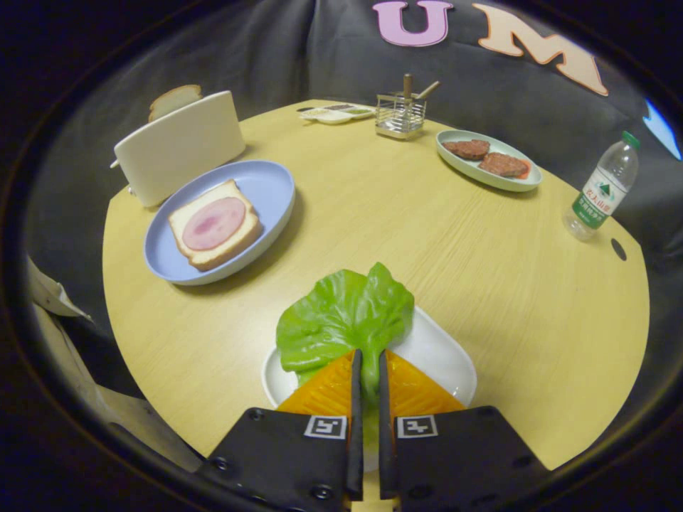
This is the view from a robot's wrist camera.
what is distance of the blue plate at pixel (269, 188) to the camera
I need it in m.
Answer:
approximately 0.291 m
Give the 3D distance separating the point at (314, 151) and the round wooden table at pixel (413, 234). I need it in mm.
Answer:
approximately 275 mm
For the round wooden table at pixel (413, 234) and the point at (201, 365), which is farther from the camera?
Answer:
the round wooden table at pixel (413, 234)
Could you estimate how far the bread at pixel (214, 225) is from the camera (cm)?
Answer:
approximately 23.3 cm
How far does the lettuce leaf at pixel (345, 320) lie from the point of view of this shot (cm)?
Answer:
approximately 15.1 cm
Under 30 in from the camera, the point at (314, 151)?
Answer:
yep
